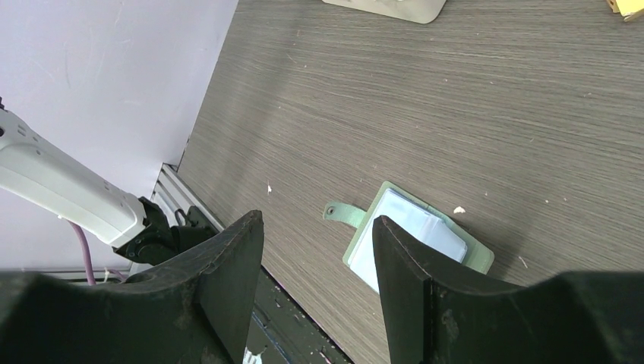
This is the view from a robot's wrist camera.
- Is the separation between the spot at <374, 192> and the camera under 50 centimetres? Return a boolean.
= True
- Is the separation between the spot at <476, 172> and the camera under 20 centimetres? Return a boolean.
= False
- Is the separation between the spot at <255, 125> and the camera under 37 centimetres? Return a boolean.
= False
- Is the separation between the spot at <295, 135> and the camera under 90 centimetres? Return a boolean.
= True
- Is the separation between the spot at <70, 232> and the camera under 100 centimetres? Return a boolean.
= True
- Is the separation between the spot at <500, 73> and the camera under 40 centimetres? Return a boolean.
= True
